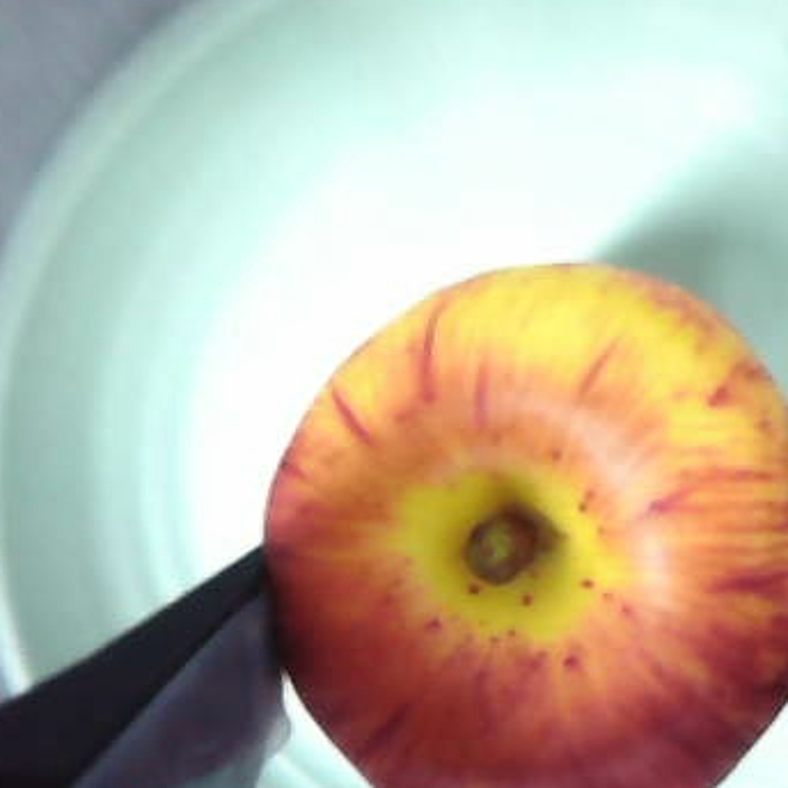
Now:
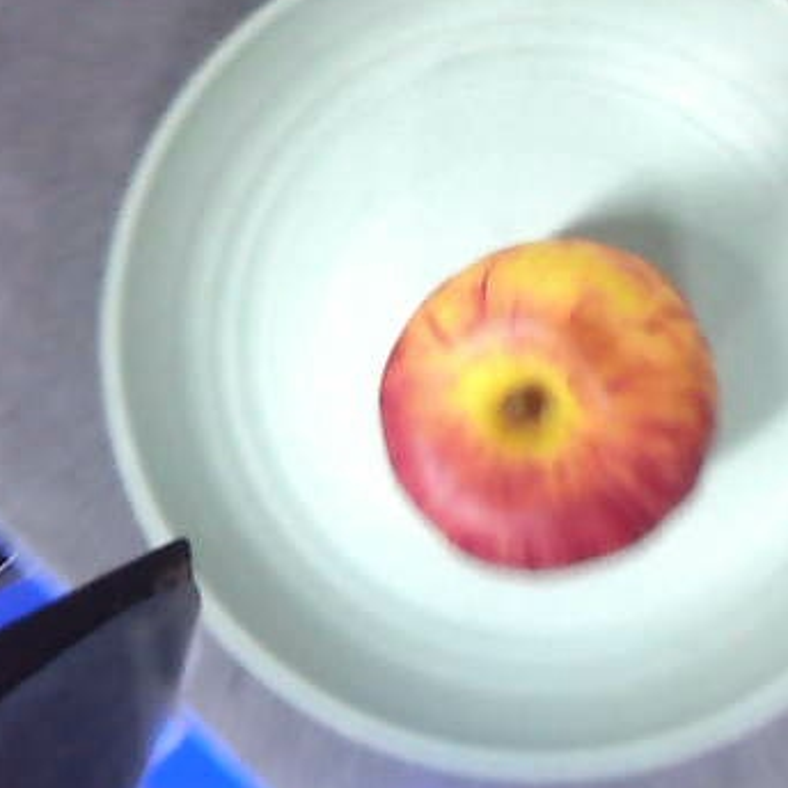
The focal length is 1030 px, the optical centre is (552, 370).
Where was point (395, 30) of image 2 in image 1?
[356, 47]
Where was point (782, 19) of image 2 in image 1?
out of view
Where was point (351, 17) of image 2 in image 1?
[298, 29]
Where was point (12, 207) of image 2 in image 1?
out of view
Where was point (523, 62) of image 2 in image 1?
[525, 83]
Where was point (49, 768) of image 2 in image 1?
on the gripper
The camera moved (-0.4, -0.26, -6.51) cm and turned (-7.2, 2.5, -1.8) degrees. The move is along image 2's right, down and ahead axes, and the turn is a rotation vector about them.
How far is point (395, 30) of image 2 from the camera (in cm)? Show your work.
Match in image 1: (356, 47)
Lens distortion: small
With the camera's turn undone = (356, 47) rotated by (7.2, -2.5, 1.8) degrees = (311, -113)
Shift in y = -113 − 30 = -143 px
Pixels from centre = -113 − 370 = -483 px
Depth = (focal length × move down − pixels from centre × move ahead) ÷ shift = (1030 × (-0.26) − (-483) × (-6.51)) ÷ (-143) = (-267.8 − 3144.33) ÷ (-143) = -3412.13 ÷ (-143) = 23.9 cm
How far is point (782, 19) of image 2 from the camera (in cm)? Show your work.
Match in image 1: out of view, so can't triangulate
Depth ≈ 22.3 cm
